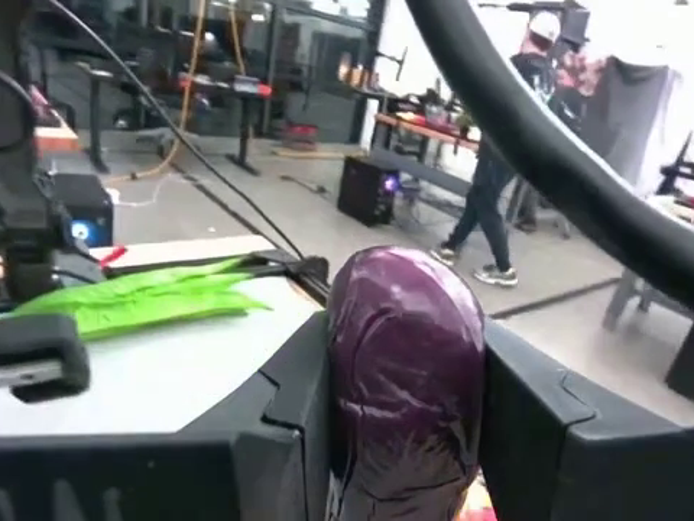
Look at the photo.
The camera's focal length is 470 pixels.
Straight-line distance, the spot at pixel [395, 366] to the spot at pixel [10, 240] (feet)? Return JSON. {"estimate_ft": 2.0}
Straight-line distance, the spot at pixel [126, 106] to the dark purple eggplant at [402, 361] (feet)? Return JSON. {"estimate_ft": 15.7}
Straight-line distance, the spot at pixel [149, 225] to the spot at pixel [378, 170] (feet)? Return JSON. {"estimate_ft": 5.4}
Straight-line distance, the spot at pixel [148, 375] to the spot at pixel [683, 168] (feet)? Return JSON. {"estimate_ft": 11.1}
Depth of the dark purple eggplant at [402, 361] from the viewer (feet)? Return JSON. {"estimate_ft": 0.3}
The spot at pixel [126, 106] vs the spot at pixel [378, 170]: is the first one farther from the camera? Return JSON. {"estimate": true}
depth check: the spot at pixel [10, 240] beyond the spot at pixel [683, 168]? Return JSON. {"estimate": false}
Determine the additional camera distance of the spot at pixel [148, 375] over the spot at pixel [395, 366]. (in feet) Return JSON. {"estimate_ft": 1.4}
